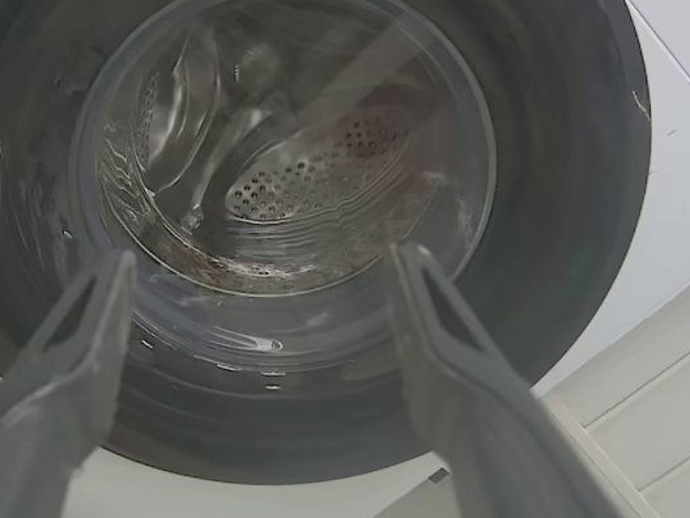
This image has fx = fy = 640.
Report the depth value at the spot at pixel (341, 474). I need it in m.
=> about 0.554 m
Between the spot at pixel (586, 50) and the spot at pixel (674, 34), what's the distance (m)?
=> about 0.091 m
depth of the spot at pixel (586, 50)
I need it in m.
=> about 0.404 m
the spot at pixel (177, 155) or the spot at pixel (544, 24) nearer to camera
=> the spot at pixel (544, 24)
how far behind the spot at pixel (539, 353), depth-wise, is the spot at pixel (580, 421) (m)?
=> about 1.423 m
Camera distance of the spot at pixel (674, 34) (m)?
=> about 0.449 m
